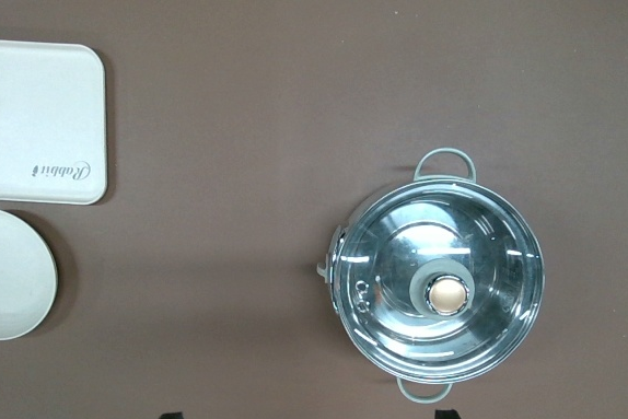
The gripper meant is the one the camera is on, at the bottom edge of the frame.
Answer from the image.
Relative to the gripper, where exactly is the shiny metal pot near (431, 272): left/right, above/below, ahead/behind? Measure in m. Number only. Use signs: + is left and down and forward. [-0.112, -0.018, 0.286]
